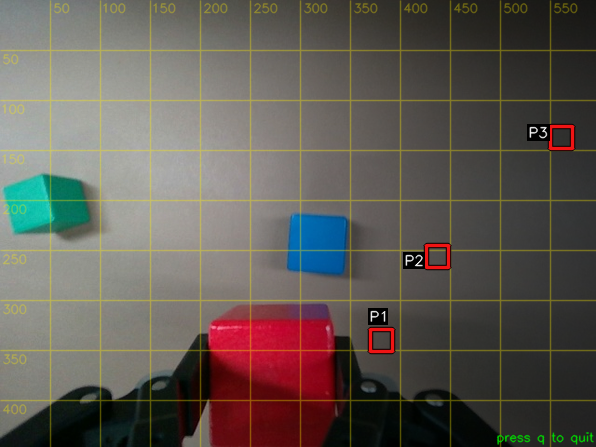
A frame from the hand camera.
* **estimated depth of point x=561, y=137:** 326 mm.
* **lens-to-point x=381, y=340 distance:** 349 mm.
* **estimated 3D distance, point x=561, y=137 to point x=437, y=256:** 155 mm.
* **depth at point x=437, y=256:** 342 mm.
